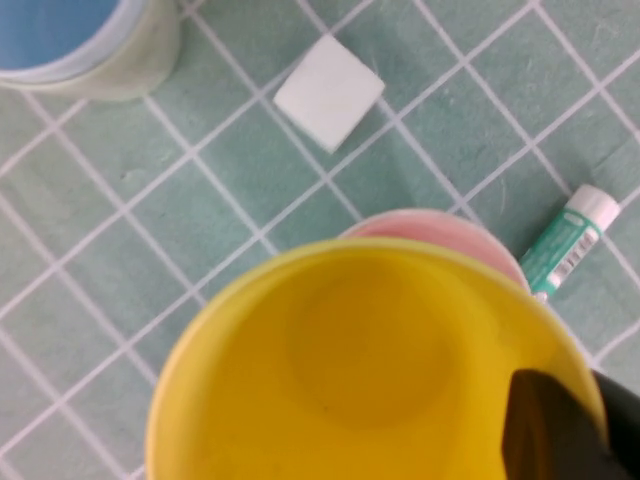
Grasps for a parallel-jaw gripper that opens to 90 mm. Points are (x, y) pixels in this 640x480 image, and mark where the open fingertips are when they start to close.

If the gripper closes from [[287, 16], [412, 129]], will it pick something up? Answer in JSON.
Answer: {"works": true}

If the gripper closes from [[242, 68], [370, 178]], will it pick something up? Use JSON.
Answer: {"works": false, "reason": "blocked"}

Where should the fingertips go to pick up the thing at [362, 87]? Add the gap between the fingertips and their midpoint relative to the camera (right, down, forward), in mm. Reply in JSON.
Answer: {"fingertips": [[279, 61], [373, 143]], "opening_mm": 57, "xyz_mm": [7, -68, 281]}

